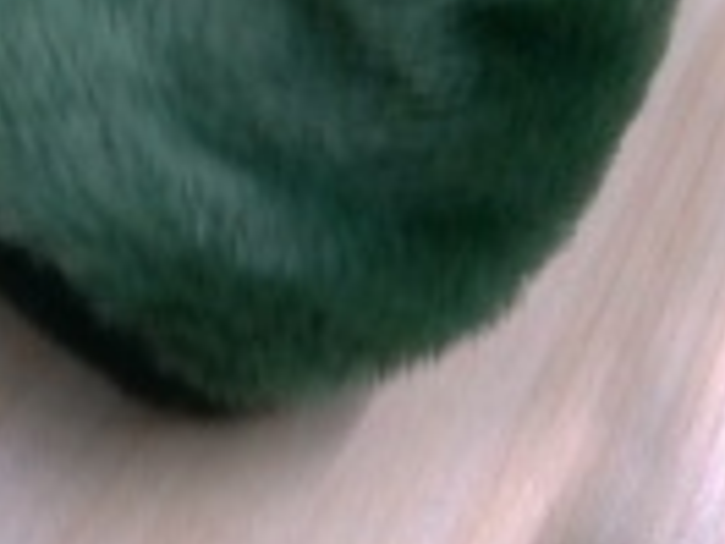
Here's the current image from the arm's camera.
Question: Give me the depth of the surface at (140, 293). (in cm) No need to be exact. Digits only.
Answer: 10

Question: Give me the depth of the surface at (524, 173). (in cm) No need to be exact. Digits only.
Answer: 10

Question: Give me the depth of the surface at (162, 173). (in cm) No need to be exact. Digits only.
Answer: 9

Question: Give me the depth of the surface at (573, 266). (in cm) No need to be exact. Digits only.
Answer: 13

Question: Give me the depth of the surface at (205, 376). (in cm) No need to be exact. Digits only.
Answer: 10

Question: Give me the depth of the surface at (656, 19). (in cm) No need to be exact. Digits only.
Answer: 10

